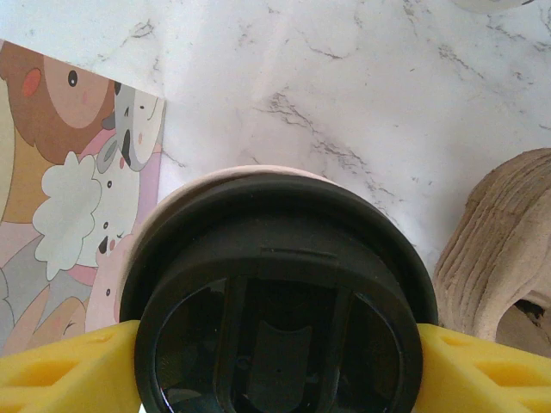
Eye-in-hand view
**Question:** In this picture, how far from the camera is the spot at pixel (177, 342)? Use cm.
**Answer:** 8 cm

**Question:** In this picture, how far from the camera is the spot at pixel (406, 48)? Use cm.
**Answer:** 19 cm

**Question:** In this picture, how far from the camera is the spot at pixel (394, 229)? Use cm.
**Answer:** 9 cm

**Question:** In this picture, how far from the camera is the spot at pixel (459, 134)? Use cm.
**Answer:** 20 cm

